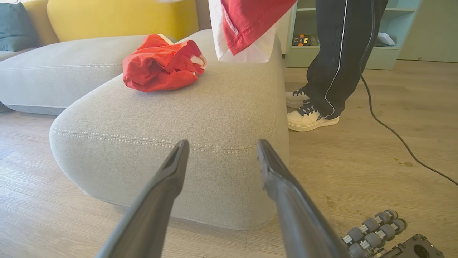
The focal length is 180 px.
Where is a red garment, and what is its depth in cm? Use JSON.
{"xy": [161, 67], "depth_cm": 36.7}
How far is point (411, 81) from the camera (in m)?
1.19
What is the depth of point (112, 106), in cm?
38.4
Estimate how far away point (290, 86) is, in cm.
122.4
